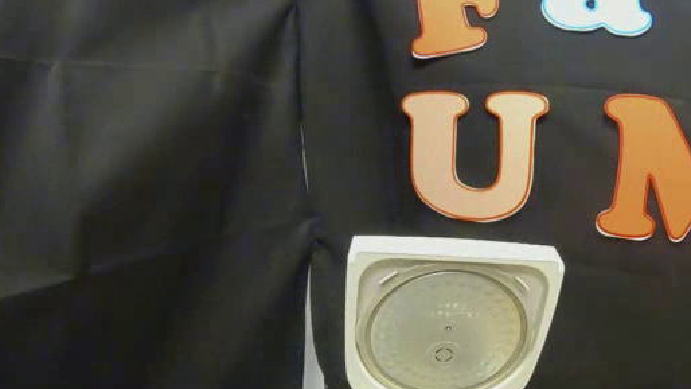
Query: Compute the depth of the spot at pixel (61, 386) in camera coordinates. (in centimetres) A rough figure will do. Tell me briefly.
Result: About 54 cm from the camera.
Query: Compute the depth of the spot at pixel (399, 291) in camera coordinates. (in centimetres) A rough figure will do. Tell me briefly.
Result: About 44 cm from the camera.
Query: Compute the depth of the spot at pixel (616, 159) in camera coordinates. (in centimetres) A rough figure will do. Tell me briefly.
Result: About 71 cm from the camera.
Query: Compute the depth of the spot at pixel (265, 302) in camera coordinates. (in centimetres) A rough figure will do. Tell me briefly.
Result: About 100 cm from the camera.
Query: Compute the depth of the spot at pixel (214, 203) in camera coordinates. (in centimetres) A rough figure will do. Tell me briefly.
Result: About 88 cm from the camera.
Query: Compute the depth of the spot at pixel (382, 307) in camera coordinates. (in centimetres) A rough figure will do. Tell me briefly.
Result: About 45 cm from the camera.
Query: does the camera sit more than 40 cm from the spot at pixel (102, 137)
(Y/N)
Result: Y
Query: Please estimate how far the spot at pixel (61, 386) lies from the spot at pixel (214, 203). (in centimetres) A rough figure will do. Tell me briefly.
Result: Looks like 52 cm.
